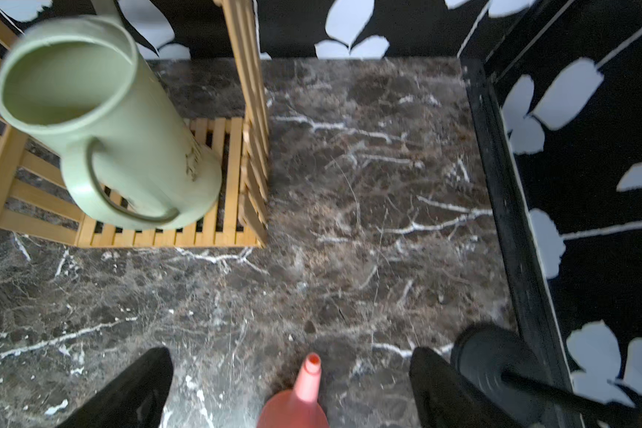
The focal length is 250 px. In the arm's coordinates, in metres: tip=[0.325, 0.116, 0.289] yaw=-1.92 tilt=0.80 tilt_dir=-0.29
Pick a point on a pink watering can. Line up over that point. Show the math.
Pink watering can: at (291, 410)
Spot straight below the gripper: (299, 322)
Offset right in the picture ≈ -0.007 m
Offset up in the picture ≈ -0.075 m
Picture right, in the arm's axes = (cos(yaw), sin(yaw)) = (cos(-1.92), sin(-1.92)) = (-0.342, -0.940)
Picture up, in the arm's axes = (-sin(yaw), cos(yaw)) = (0.940, -0.342)
Move = offset right * picture right + offset up * picture up = -0.007 * (-0.342, -0.940) + (-0.075) * (0.940, -0.342) = (-0.068, 0.032) m
Goal = tip + move = (0.325, 0.116) + (-0.068, 0.032) = (0.257, 0.148) m
Length of the move = sqrt((-0.068)^2 + 0.032^2) = 0.075 m
Lined up already (within 0.02 m)? 0.075 >= 0.02, so no
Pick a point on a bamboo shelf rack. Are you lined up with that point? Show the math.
Bamboo shelf rack: at (247, 148)
Spot straight below the gripper: (299, 322)
Offset right in the picture ≈ -0.051 m
Offset up in the picture ≈ 0.162 m
Picture right, in the arm's axes = (cos(yaw), sin(yaw)) = (cos(-1.92), sin(-1.92)) = (-0.342, -0.940)
Picture up, in the arm's axes = (-sin(yaw), cos(yaw)) = (0.940, -0.342)
Move = offset right * picture right + offset up * picture up = -0.051 * (-0.342, -0.940) + 0.162 * (0.940, -0.342) = (0.170, -0.007) m
Goal = tip + move = (0.325, 0.116) + (0.170, -0.007) = (0.495, 0.109) m
Length of the move = sqrt(0.170^2 + (-0.007)^2) = 0.170 m
Lined up (within 0.02 m)? 0.170 >= 0.02, so no
